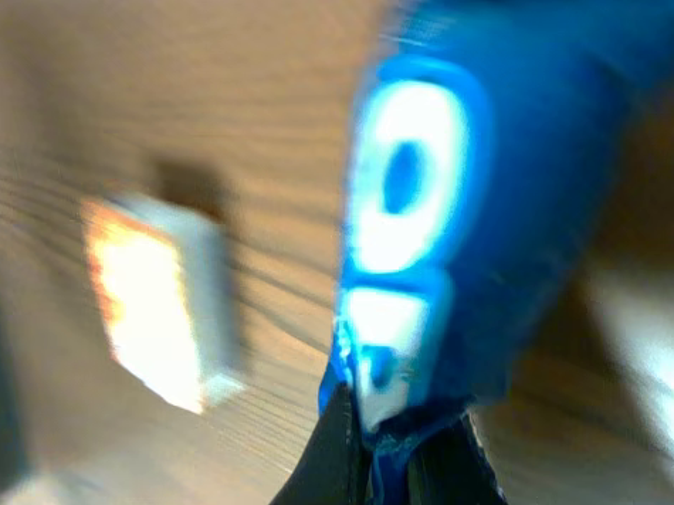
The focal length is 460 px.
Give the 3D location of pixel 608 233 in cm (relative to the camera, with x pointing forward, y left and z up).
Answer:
(9.7, -6.0, 0.4)

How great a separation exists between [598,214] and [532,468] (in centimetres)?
7.3

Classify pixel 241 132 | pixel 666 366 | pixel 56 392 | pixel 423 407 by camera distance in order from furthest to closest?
pixel 56 392
pixel 241 132
pixel 666 366
pixel 423 407

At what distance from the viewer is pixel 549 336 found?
4.37 inches

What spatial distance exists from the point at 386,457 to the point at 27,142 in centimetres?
32.5

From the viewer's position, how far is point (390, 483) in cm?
6.5

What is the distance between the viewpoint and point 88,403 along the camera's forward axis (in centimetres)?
35.4

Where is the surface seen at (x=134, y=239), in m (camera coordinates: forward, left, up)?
(0.175, 0.074, 0.005)

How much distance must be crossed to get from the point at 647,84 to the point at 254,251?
136 millimetres

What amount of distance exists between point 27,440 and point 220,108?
0.497 meters

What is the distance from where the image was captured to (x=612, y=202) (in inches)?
3.72

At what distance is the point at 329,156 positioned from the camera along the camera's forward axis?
14.3 centimetres

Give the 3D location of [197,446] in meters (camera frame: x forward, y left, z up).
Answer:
(0.255, 0.075, -0.105)

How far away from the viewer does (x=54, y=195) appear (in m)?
0.294

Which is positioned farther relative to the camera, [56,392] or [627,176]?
[56,392]

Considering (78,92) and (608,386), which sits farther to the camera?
(78,92)

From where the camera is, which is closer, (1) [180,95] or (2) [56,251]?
(1) [180,95]

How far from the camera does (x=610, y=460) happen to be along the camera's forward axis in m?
0.108

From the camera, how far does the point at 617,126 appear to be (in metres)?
0.085

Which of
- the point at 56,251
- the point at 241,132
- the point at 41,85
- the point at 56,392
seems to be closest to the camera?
the point at 241,132

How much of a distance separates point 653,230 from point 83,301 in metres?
0.318

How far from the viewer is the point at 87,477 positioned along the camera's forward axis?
40.7 centimetres

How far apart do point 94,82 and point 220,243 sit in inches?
4.57
